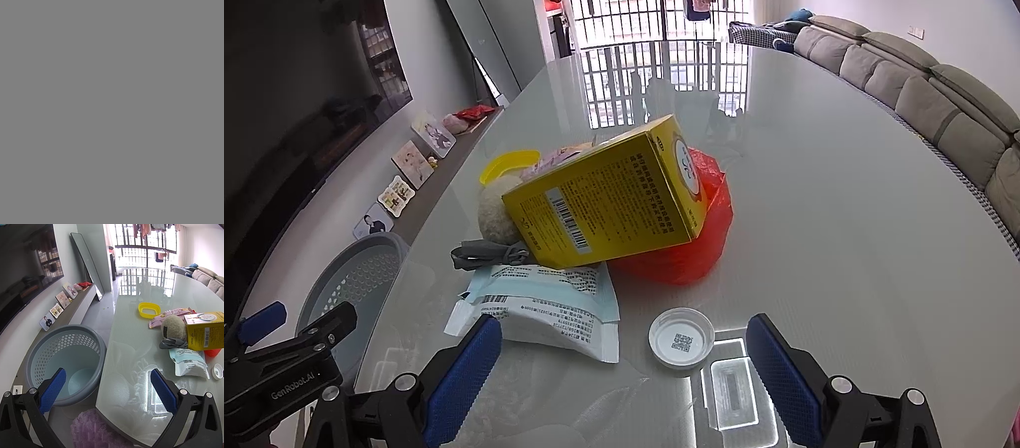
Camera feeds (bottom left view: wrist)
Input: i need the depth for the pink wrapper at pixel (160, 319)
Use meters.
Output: That's 0.258 m.
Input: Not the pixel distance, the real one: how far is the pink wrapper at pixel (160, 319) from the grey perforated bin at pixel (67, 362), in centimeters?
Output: Close to 39.6 cm.
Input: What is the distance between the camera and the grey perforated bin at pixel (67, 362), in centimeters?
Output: Approximately 42.4 cm.
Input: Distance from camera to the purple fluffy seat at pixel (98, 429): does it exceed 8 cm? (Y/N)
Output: Y
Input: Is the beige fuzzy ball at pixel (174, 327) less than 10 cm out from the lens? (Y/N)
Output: N
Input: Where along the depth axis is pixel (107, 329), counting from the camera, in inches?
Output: Looks like 55.7 in.
